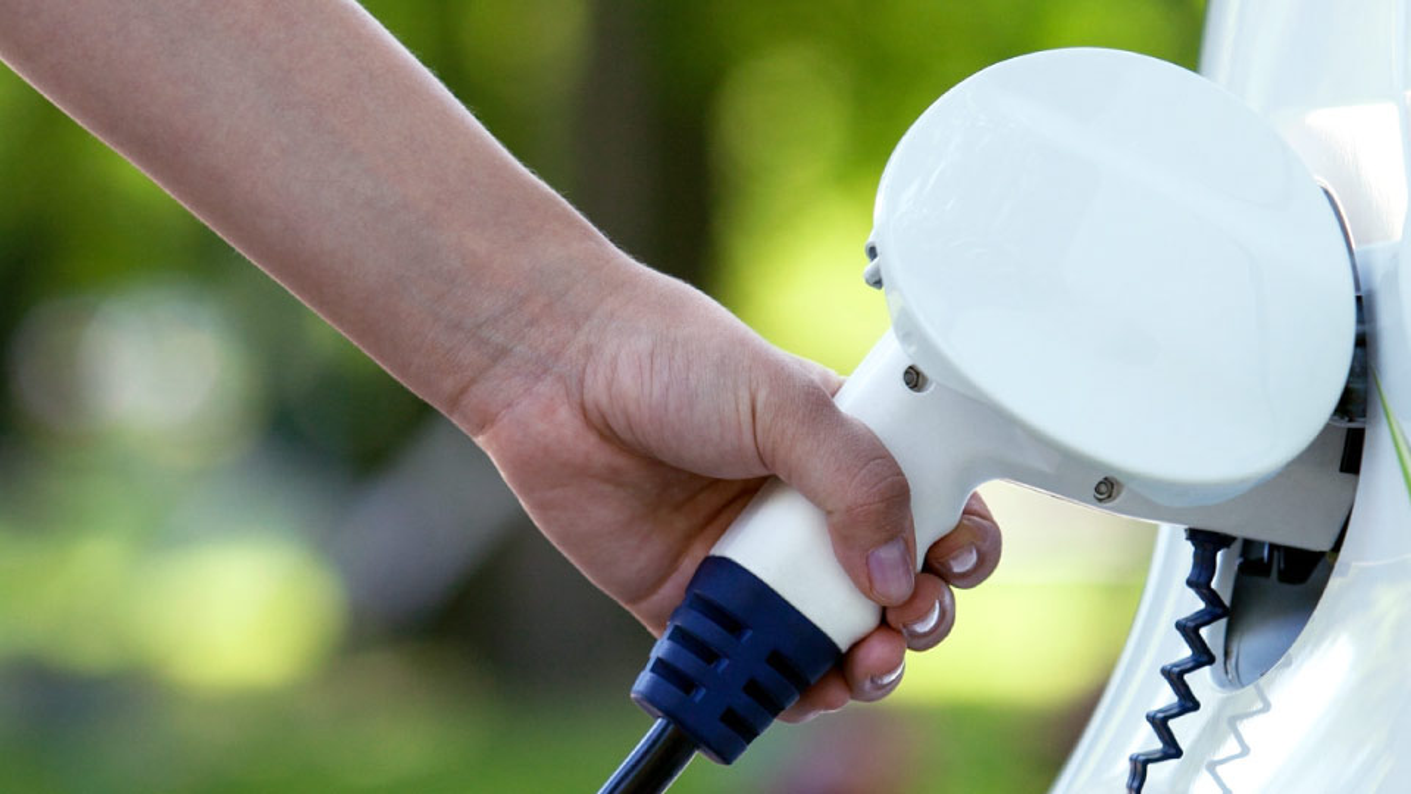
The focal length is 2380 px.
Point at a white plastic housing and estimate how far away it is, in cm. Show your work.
Position in the image: (1081, 306)
Edges: (741, 562), (1288, 152)
Apparent span = √((1288 − 741)² + (562 − 152)²) = 684 px
True span ≈ 15.2 cm
Depth = focal length × true span / apparent span = 2380 × 15.2 / 684 = 52.9 cm
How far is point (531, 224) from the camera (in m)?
0.712
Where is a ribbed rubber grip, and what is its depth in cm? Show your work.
Position in the image: (731, 660)
Edges: (678, 725), (781, 596)
Apparent span = √((781 − 678)² + (725 − 596)²) = 165 px
True span ≈ 4.4 cm
Depth = focal length × true span / apparent span = 2380 × 4.4 / 165 = 63.5 cm
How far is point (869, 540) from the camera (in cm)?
62.7
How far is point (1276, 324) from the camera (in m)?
0.522
